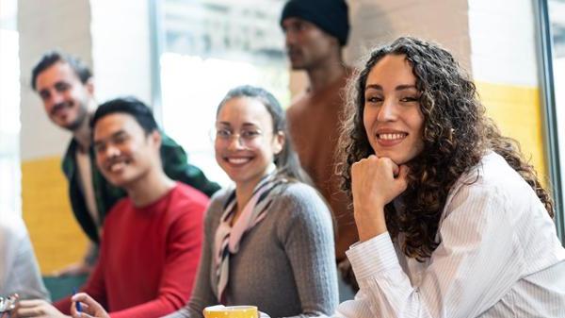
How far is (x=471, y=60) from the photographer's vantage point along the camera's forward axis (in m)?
2.25

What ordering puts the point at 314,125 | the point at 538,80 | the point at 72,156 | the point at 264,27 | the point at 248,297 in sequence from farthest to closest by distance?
1. the point at 264,27
2. the point at 72,156
3. the point at 314,125
4. the point at 538,80
5. the point at 248,297

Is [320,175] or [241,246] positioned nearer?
[241,246]

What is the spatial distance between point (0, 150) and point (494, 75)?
253cm

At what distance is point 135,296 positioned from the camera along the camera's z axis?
263 centimetres

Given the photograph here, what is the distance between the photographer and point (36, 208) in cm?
372

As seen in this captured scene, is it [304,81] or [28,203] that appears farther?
[28,203]

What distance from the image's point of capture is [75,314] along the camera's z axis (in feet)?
6.14

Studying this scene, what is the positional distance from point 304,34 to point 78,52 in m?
1.12

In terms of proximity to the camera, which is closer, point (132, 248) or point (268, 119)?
point (268, 119)

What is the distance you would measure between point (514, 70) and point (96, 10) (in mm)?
1805

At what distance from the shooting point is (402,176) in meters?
1.48

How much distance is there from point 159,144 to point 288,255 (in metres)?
1.05

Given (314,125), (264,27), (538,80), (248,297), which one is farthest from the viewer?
(264,27)

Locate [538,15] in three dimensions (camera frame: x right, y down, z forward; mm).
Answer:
(746, -417, 2359)

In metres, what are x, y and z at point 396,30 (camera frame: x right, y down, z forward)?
(0.36, -0.41, 2.56)

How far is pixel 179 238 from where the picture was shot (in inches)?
98.7

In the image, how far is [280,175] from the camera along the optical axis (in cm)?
212

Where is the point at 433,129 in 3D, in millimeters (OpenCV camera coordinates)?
(270, -52, 1447)

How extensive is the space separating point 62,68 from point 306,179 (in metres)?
1.54

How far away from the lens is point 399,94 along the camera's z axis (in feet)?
4.88

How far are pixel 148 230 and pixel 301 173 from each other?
26.6 inches

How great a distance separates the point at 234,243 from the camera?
2055 millimetres
